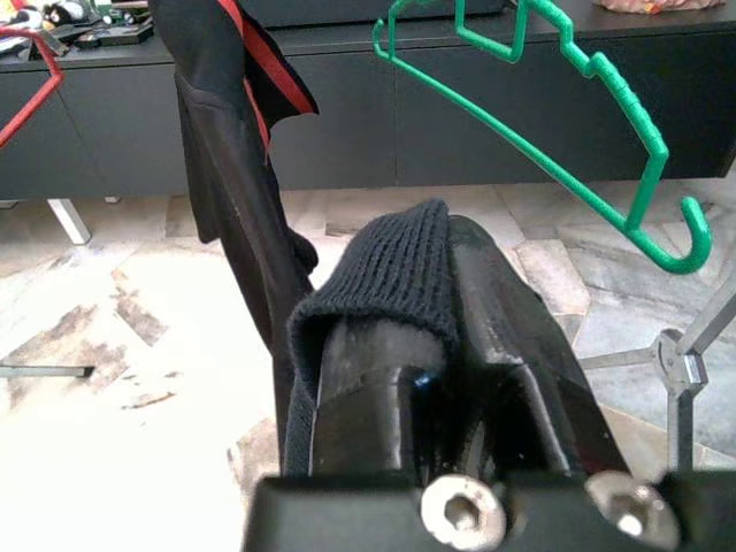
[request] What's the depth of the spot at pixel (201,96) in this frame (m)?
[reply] about 0.262 meters
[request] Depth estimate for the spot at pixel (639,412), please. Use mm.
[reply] about 890 millimeters
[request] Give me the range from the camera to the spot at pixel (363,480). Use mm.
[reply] about 56 millimeters
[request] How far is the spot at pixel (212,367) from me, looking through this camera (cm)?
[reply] about 104.5 centimeters
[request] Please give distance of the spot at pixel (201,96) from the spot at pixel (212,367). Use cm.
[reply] about 88.1 centimeters
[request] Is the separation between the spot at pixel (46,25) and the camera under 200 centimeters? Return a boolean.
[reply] true
